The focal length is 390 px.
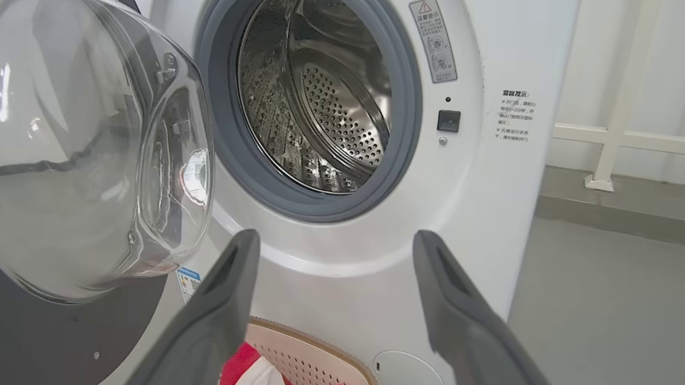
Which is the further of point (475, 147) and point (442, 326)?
point (475, 147)

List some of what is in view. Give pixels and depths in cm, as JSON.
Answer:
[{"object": "basket", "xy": [325, 368], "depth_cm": 54.1}]

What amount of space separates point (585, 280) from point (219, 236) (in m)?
0.81

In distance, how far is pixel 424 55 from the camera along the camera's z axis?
391 mm

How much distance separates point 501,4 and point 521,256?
24.1 centimetres

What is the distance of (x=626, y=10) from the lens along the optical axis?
103.6cm

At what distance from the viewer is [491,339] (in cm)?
7.1

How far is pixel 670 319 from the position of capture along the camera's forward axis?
77.6 centimetres

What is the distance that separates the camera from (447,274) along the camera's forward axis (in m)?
0.09

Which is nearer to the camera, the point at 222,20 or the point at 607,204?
the point at 222,20

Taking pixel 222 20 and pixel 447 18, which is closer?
pixel 447 18

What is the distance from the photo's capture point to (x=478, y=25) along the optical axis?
13.55 inches

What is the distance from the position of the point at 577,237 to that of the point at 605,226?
101 millimetres

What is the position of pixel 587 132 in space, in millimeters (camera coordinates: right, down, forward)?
(690, -167, 1124)

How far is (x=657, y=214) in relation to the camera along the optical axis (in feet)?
3.33

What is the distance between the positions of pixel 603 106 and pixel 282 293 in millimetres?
1063

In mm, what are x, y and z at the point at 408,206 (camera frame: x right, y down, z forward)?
(77, 17, 462)

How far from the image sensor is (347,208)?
50.1 centimetres
